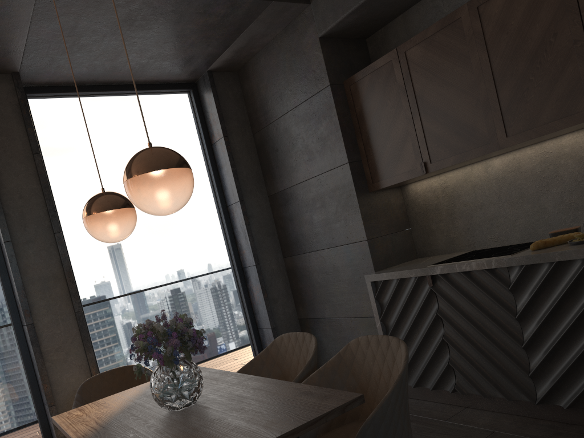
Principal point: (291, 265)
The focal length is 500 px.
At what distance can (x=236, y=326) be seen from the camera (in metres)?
4.76

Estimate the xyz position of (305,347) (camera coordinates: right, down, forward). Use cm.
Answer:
(7, 44, 267)

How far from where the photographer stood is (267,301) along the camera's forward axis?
4.63m

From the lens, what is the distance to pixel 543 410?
2.85m

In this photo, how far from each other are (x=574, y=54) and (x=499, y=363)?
5.64 ft

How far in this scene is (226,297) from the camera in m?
4.74

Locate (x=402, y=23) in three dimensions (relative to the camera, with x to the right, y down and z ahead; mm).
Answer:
(816, -1776, 3704)

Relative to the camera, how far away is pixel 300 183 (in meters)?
4.33

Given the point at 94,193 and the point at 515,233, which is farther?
the point at 94,193

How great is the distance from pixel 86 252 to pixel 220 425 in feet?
9.37

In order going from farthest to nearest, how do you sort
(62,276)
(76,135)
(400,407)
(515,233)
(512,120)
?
(76,135) → (62,276) → (515,233) → (512,120) → (400,407)

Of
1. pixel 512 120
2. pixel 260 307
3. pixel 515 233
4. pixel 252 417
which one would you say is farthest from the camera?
pixel 260 307

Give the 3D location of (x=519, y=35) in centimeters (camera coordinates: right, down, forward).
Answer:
(122, -123, 271)

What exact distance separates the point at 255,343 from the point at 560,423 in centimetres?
274

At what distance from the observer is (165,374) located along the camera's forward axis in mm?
1984

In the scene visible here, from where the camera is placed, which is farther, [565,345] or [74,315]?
[74,315]

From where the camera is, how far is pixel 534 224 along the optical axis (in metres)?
3.23

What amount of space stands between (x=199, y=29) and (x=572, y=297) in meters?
3.06

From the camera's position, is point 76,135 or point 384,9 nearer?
point 384,9

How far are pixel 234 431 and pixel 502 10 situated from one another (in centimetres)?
260

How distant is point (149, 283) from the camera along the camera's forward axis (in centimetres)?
435

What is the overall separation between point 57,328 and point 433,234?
9.53 feet

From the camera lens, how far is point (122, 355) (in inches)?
164
